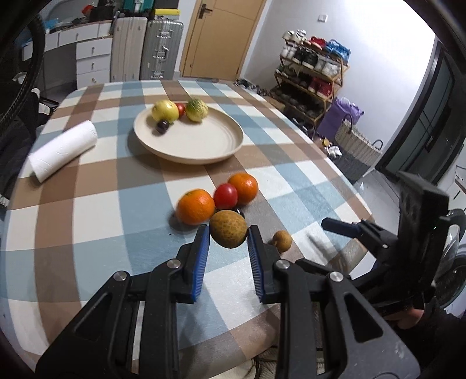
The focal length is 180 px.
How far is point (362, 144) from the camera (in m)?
0.927
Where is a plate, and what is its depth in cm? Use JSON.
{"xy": [212, 140], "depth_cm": 34.6}
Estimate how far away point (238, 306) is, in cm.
15.9
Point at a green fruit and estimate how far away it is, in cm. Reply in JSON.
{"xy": [196, 109], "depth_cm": 34.7}
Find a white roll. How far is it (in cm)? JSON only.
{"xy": [76, 140], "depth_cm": 20.4}
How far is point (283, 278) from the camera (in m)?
0.068
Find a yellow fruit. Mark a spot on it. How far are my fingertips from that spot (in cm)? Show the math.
Where the fingertips would meet: pixel (228, 230), depth: about 13.1 cm
Yellow fruit: pixel (227, 226), depth: about 11.6 cm
Forward = object depth - fingertip depth = 11.6 - 13.1 = -1.5 cm
Right of the fingertips: about 0.0 cm
Down from the fingertips: about -0.6 cm
Distance = sqrt(forward^2 + right^2 + down^2) = sqrt((-1.5)^2 + 0.0^2 + (-0.6)^2) = 1.6 cm
